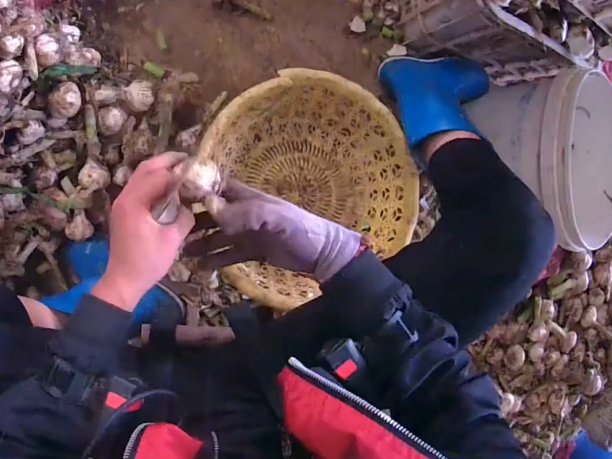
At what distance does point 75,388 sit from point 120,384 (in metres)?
0.042

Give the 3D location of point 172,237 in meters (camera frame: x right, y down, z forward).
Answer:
(-0.115, 0.008, 0.313)

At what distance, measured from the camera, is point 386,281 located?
0.343 meters

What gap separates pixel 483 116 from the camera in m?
0.638

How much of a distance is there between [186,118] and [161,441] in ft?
1.754

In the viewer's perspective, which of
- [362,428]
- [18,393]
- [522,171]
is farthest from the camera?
[522,171]

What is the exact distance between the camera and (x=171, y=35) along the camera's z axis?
0.560 meters

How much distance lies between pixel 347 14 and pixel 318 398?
66.0 cm

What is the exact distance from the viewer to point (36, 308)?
352 mm

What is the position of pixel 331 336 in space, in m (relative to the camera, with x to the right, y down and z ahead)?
(0.029, 0.106, 0.370)

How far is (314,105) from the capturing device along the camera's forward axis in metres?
0.620

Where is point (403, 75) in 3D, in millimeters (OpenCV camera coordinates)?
(180, -255, 602)

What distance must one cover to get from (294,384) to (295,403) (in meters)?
0.017

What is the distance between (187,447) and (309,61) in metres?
0.631

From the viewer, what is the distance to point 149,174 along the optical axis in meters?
0.308

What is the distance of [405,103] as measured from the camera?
1.867 ft

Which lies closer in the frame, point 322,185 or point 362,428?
point 362,428

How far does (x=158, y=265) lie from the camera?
31.0 cm

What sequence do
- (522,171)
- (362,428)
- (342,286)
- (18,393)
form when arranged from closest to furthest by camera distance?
(362,428) < (18,393) < (342,286) < (522,171)

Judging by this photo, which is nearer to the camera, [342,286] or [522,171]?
[342,286]

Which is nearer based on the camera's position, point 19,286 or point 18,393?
point 18,393

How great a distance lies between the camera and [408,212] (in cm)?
59.1

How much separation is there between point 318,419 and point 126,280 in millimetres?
195
